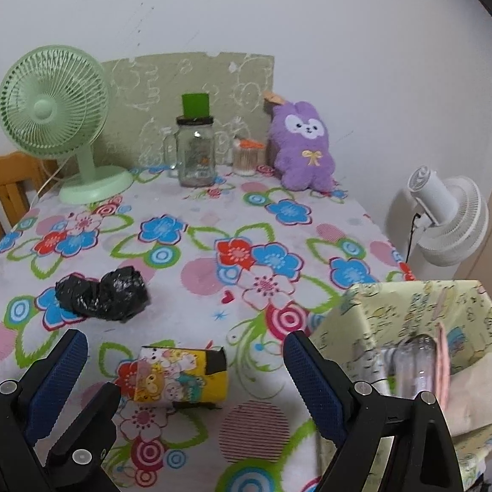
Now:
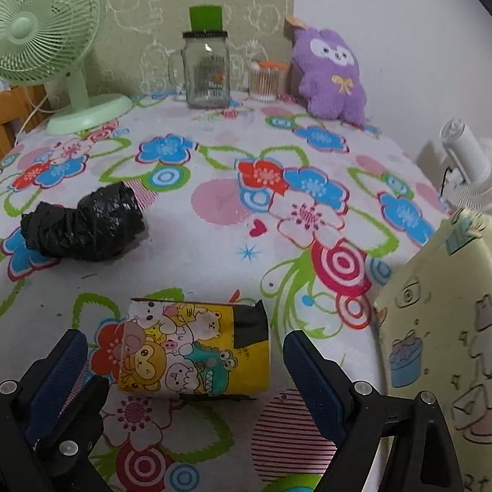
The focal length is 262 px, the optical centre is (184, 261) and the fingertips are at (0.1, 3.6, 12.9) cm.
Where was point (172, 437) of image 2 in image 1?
[168, 433]
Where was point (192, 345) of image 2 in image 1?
[180, 373]
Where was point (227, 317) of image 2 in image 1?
[202, 357]
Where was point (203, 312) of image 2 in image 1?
[186, 354]
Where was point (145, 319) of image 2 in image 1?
[151, 358]
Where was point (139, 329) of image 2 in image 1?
[147, 364]
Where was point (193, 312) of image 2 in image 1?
[180, 354]
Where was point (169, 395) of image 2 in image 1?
[166, 404]
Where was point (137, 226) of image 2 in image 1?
[143, 297]
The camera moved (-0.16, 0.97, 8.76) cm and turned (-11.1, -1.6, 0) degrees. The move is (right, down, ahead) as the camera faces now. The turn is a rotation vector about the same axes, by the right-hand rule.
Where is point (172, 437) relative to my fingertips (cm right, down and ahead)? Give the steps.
Same point in image 1: (168, 433)
Lens distortion: too large to triangulate
Estimated depth ≈ 11.2 cm
Right of the camera ≈ -0.6 cm
Down from the camera ≈ 9.0 cm
From the fingertips = (right, down, depth) − fingertips = (-0.6, 9.0, 11.2) − (0.1, 3.6, 12.9) = (-0.7, 5.4, -1.7) cm
Between the fingers? no
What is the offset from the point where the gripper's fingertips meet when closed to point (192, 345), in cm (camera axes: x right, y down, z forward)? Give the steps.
Same point in image 1: (180, 373)
Lens distortion: too large to triangulate
Estimated depth ≈ 12.0 cm
Right of the camera ≈ 0.4 cm
Down from the camera ≈ 4.0 cm
From the fingertips = (right, down, depth) − fingertips = (0.4, 4.0, 12.0) − (0.1, 3.6, 12.9) = (0.3, 0.4, -0.9) cm
Between the fingers? yes
